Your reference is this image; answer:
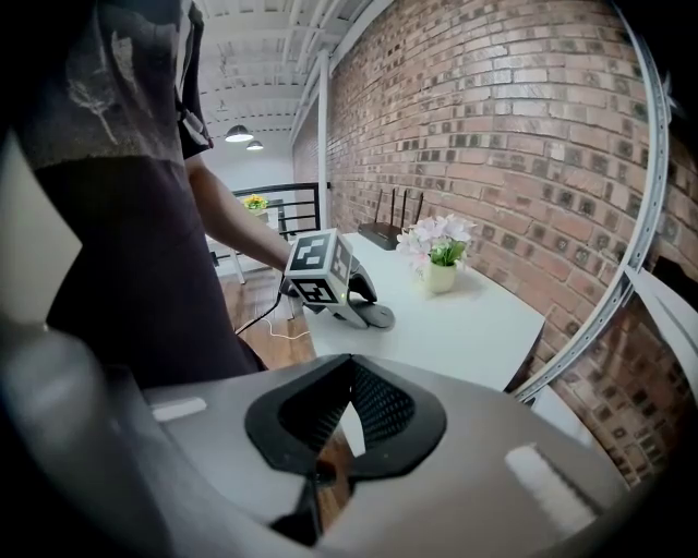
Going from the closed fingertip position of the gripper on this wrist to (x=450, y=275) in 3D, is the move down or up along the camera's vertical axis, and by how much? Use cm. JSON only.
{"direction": "up", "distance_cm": 5.1}

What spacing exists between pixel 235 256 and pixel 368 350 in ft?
5.90

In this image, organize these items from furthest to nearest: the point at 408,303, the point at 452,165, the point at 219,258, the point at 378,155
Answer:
1. the point at 219,258
2. the point at 378,155
3. the point at 452,165
4. the point at 408,303

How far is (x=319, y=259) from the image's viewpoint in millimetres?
185

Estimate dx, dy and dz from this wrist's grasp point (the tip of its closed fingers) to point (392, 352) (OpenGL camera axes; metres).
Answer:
(0.074, -0.085, -0.164)

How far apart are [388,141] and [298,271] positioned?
101.3cm

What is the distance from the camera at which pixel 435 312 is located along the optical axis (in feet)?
1.17

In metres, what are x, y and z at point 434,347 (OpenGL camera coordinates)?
(0.151, -0.136, -0.276)

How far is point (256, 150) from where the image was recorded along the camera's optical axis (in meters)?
3.56

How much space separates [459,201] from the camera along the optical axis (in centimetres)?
53.3

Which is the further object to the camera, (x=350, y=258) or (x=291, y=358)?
(x=291, y=358)

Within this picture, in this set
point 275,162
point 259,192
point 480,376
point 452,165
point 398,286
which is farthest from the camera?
point 275,162

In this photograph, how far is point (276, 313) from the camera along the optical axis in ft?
4.39

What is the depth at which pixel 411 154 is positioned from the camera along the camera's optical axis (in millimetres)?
678

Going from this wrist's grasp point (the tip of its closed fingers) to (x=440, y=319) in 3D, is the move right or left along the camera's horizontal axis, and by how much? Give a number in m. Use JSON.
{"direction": "right", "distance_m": 0.199}

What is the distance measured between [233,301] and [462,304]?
1.82 metres

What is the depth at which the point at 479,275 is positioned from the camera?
1.647ft

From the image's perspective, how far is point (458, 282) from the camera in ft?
1.51

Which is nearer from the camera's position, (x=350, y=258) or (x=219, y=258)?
(x=350, y=258)

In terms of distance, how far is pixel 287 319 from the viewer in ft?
4.21

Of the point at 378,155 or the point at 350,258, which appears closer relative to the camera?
the point at 350,258

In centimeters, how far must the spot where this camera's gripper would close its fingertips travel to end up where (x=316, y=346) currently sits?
19.8

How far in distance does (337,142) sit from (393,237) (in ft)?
4.84

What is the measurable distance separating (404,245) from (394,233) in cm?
27.9

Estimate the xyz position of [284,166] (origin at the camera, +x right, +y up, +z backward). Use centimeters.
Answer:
(-204.0, 317.2, -410.0)

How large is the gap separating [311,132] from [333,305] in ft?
10.39

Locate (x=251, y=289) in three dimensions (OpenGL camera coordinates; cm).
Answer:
(-110.3, -16.1, -160.4)
